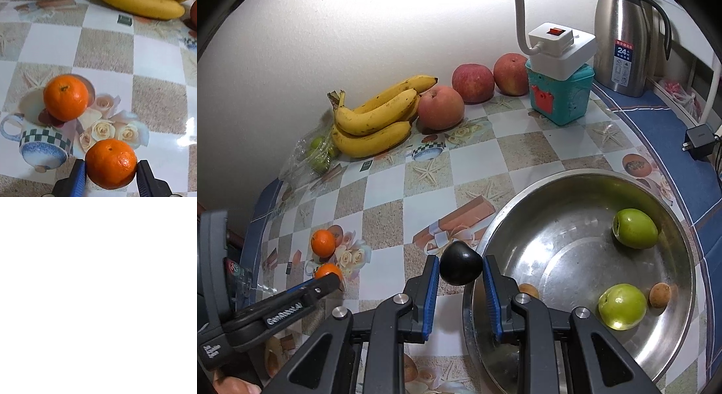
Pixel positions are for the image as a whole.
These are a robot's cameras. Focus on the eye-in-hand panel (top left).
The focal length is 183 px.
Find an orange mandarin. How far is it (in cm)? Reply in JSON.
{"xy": [111, 164], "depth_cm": 11.0}
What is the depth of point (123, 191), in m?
0.157
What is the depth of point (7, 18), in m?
0.200
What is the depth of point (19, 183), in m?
0.144
